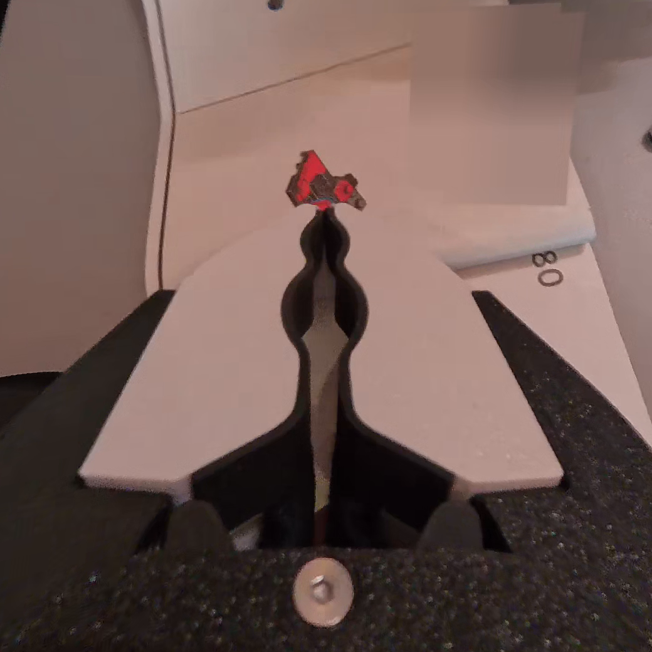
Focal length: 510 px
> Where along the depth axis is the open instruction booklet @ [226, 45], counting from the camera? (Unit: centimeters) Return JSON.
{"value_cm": 17}
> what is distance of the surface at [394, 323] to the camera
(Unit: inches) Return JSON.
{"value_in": 3}
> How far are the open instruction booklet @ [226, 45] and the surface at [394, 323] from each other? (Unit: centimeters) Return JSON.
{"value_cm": 14}
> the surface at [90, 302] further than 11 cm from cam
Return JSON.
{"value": true}
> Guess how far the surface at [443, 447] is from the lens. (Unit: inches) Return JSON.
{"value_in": 3}
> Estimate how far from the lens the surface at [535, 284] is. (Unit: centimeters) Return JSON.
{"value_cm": 14}
